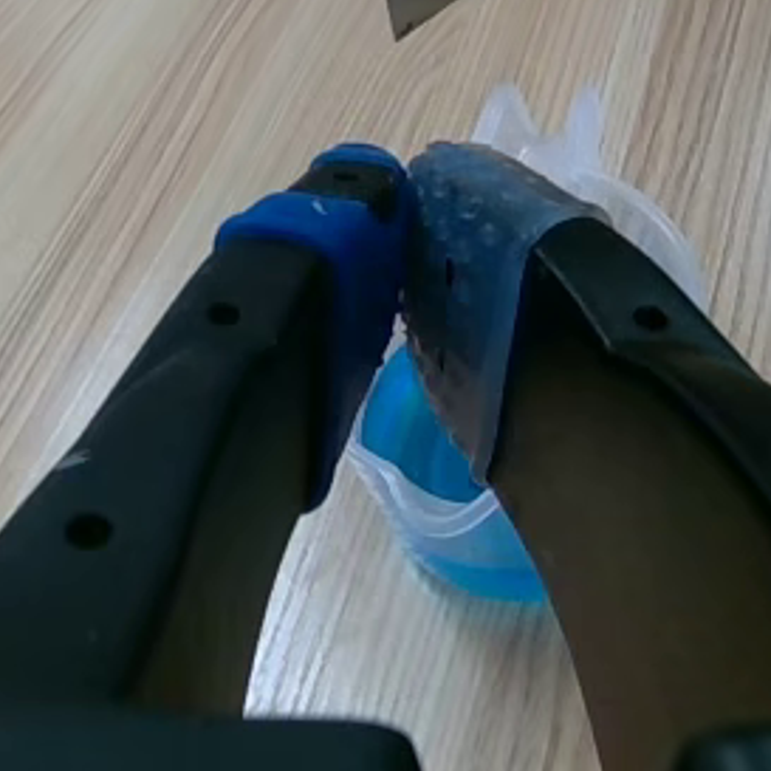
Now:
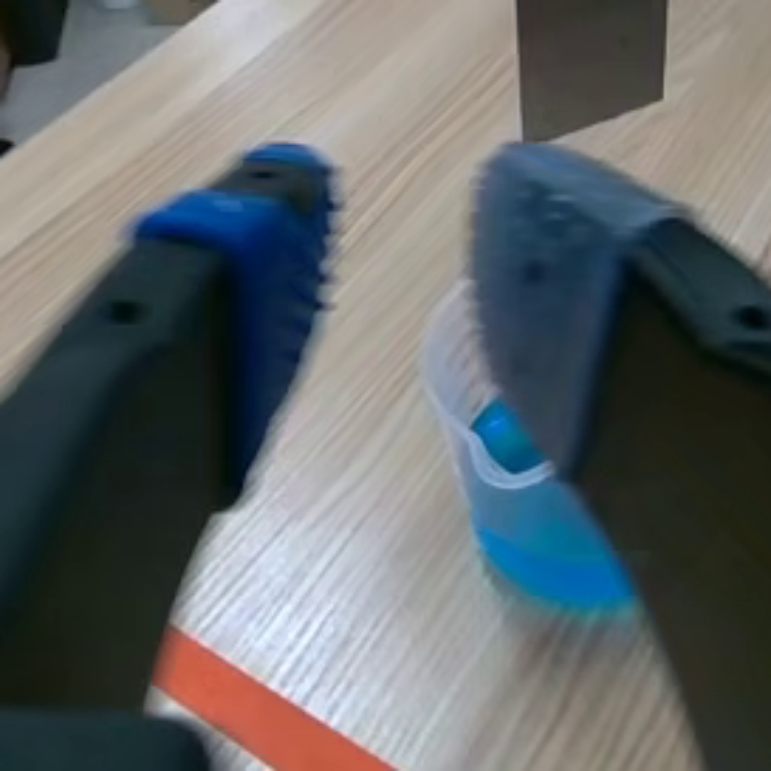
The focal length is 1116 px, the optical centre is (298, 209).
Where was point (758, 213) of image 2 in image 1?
[630, 39]
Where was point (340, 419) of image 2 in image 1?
hidden
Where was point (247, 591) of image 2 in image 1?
hidden
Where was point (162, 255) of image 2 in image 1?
on the gripper
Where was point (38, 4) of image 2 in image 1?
out of view
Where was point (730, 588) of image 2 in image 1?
on the gripper
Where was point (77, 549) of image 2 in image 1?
on the gripper
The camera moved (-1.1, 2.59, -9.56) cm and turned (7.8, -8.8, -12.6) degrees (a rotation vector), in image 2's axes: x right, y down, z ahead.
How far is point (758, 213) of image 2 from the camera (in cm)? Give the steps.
Same point in image 1: (630, 39)
Lens distortion: small
With the camera's turn undone = (630, 39) rotated by (-7.8, 8.8, 12.6) degrees = (837, 285)
Parallax in x = 837 - 758 = 79 px
Pixels from centre = 837 - 298 = 539 px
Depth = (focal length * move right - pixels from centre * move ahead) / parallax = (1116 * (-1.1) - 539 * (-9.56)) / 79 = (-1227.6 - (-5152.84)) / 79 = 3925.24 / 79 = 49.7 cm
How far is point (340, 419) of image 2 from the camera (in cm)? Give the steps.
Same point in image 1: hidden, so can't triangulate
Depth ~ 44.1 cm
